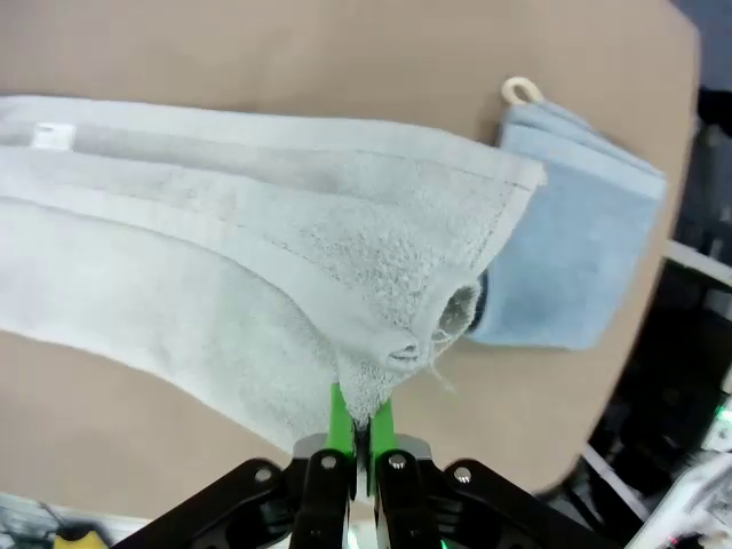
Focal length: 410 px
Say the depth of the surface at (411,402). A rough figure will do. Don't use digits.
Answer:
fourteen inches
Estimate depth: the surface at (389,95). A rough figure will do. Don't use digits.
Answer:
ten inches
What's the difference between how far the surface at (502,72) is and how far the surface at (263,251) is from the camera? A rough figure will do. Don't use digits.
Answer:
three inches
